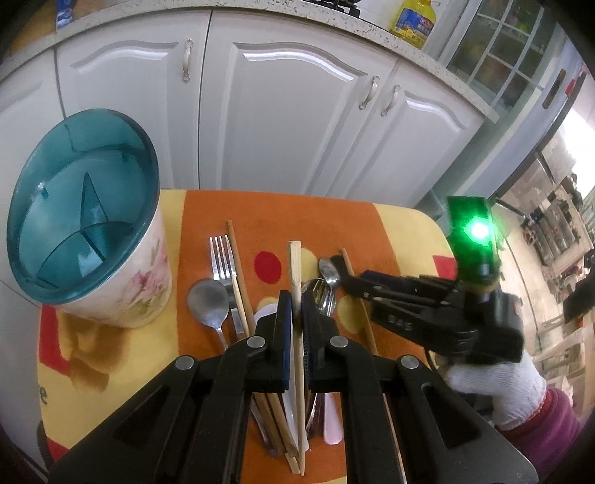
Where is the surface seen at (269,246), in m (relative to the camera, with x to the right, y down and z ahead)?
(-0.027, 0.003, 0.244)

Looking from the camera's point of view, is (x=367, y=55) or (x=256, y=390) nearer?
(x=256, y=390)

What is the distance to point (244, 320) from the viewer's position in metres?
0.186

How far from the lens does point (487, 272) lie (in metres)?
0.104

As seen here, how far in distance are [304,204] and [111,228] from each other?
22.7 centimetres

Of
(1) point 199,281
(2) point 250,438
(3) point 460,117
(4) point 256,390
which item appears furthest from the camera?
(3) point 460,117

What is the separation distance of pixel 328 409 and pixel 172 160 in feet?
2.309

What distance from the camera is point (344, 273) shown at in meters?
0.248

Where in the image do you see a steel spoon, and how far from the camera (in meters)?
(208, 302), 0.190 meters

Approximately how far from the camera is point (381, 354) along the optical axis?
208 mm

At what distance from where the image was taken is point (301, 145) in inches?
24.28

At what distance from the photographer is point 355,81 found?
1.470 ft

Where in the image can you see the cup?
(89, 223)

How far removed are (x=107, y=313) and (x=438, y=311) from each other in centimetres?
21.2

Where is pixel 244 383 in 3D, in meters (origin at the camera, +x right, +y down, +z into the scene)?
(-0.015, 0.043, 0.061)

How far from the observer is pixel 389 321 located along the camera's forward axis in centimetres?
14.2

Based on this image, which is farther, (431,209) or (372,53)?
(431,209)

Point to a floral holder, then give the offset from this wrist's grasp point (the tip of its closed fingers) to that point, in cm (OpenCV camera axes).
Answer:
[123, 283], offset (-8.7, -1.4, -3.8)

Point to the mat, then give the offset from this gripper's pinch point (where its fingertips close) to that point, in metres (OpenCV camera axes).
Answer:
(402, 231), offset (0.162, -0.053, 0.188)

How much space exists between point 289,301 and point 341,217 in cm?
20.7

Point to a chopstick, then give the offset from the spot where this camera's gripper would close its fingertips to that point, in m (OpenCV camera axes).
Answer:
(296, 283), offset (0.001, -0.015, -0.015)

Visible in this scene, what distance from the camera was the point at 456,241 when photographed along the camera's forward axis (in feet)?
0.394

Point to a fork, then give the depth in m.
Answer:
(221, 253), 0.215 m
